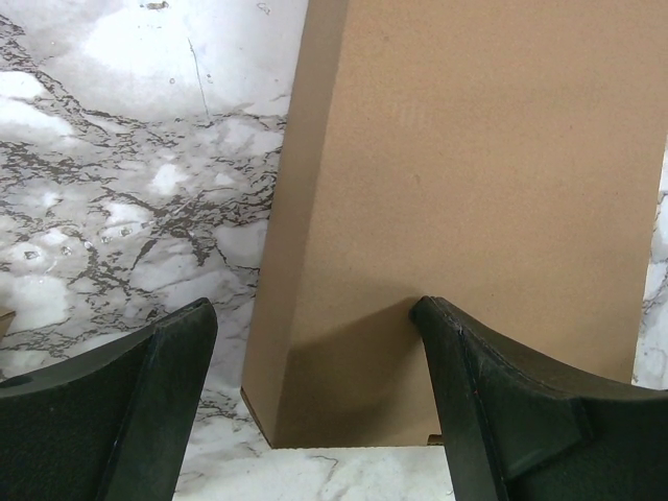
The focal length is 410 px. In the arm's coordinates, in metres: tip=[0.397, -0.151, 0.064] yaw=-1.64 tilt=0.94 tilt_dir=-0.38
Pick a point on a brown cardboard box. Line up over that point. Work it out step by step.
Brown cardboard box: at (474, 145)
Where the gripper would land: (318, 306)
Gap right in the image ≈ 0.059 m
Gap up in the image ≈ 0.061 m
Image right, in the arm's axes = (cos(yaw), sin(yaw)) = (cos(-1.64), sin(-1.64)) = (-0.069, -0.998)
Image up, in the arm's axes = (-sin(yaw), cos(yaw)) = (0.998, -0.069)
Move = gap right × image right + gap up × image up = 0.059 × (-0.069, -0.998) + 0.061 × (0.998, -0.069) = (0.057, -0.063) m
Target = tip + move = (0.397, -0.151) + (0.057, -0.063) = (0.454, -0.214) m
Length of the move = √(0.057² + (-0.063)²) = 0.085 m
Already lined up (within 0.02 m)? 0.085 ≥ 0.02, so no
